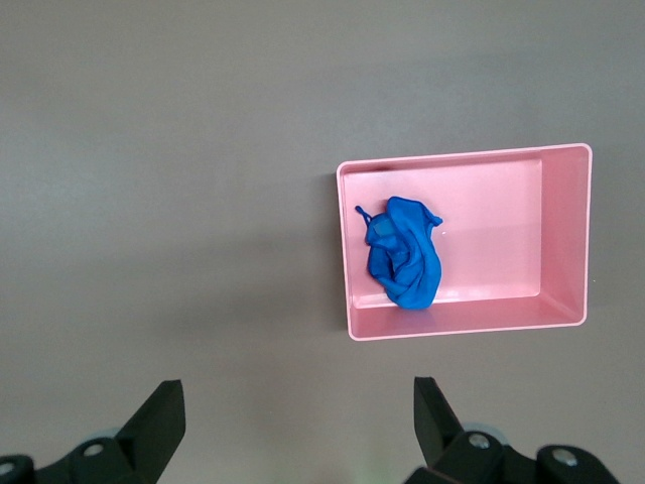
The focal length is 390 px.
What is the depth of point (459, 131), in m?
0.58
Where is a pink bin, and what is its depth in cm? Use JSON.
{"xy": [511, 239], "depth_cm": 60.4}
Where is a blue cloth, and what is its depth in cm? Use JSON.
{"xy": [404, 262], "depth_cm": 58.0}
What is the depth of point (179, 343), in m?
0.65
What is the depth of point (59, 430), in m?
0.69
